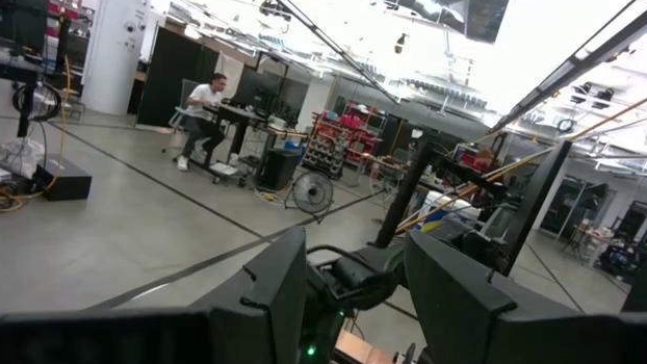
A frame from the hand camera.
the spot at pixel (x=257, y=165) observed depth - 396.3 centimetres
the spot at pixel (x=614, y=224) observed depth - 454.6 centimetres
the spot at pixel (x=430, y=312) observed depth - 8.6 centimetres
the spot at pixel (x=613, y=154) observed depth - 446.3 centimetres
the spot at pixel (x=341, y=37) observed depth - 479.1 centimetres
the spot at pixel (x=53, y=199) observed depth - 237.9 centimetres
